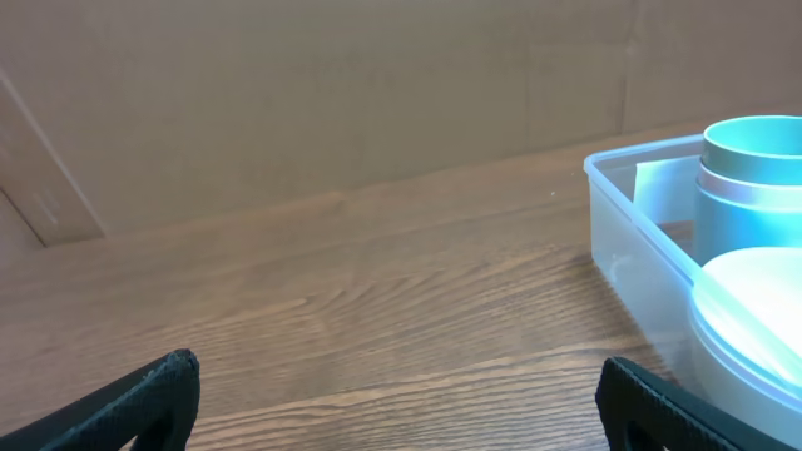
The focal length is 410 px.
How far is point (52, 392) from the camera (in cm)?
34.9
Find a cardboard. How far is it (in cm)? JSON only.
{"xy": [315, 100], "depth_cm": 54.9}
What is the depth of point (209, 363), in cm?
34.7
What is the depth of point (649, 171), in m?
0.34
